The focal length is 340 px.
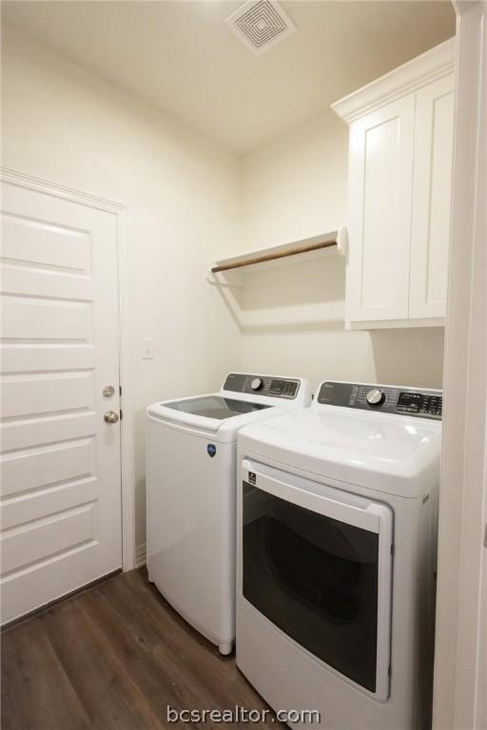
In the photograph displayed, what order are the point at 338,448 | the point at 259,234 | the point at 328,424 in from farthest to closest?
1. the point at 259,234
2. the point at 328,424
3. the point at 338,448

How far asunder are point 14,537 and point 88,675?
0.65 m

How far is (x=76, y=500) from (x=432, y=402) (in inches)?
69.6

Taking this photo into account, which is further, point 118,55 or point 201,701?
point 118,55

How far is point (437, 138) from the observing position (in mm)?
1318

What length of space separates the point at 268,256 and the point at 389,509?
1598 mm

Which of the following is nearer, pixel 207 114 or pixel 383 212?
pixel 383 212

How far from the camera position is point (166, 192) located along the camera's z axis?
6.86ft

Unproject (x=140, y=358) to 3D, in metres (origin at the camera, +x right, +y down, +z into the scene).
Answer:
(-0.61, -0.04, 1.99)

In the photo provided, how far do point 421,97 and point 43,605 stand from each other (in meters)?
2.81

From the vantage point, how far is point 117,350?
1880 mm

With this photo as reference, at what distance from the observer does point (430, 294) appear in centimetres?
138

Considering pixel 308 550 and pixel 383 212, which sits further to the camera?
pixel 383 212

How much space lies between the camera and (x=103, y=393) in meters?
1.84

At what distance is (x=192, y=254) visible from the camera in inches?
88.6

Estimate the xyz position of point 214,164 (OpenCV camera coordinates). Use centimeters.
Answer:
(-20, -140, 237)

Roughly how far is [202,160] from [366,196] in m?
1.29

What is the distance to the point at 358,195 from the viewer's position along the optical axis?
1544 millimetres

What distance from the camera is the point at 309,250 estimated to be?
1852 millimetres

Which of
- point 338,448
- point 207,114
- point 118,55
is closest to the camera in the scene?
point 338,448

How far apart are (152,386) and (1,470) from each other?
830 millimetres

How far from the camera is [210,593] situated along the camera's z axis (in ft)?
4.66

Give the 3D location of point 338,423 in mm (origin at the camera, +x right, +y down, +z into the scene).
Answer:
(391, 242, 1402)
